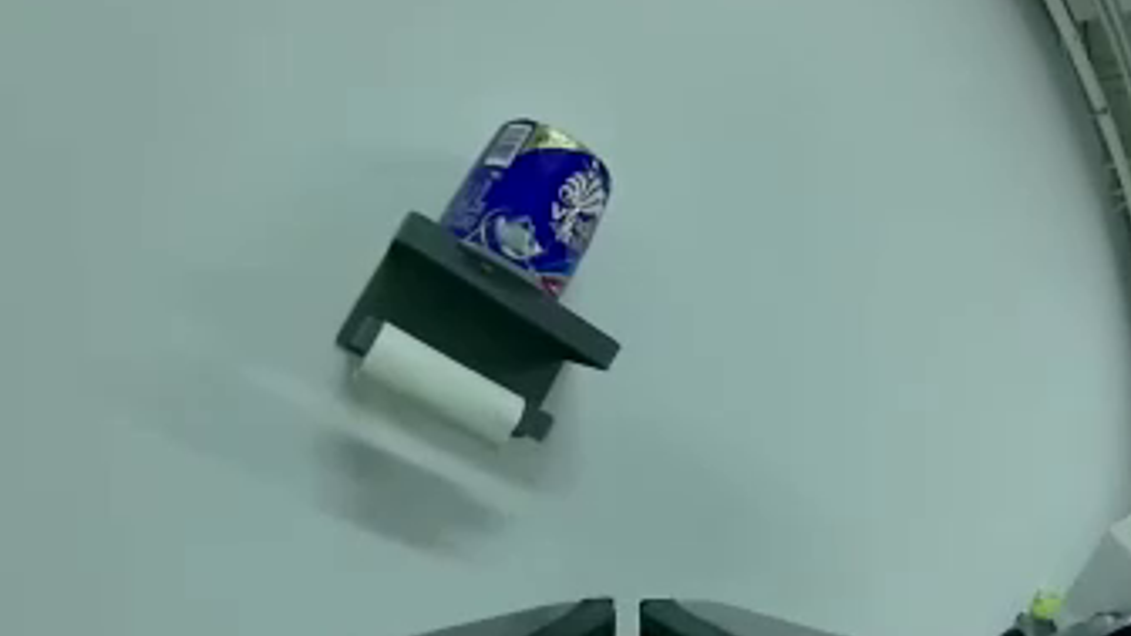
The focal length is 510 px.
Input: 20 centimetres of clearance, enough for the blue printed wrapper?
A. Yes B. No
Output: A. Yes
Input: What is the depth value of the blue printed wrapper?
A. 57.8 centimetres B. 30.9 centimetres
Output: B. 30.9 centimetres
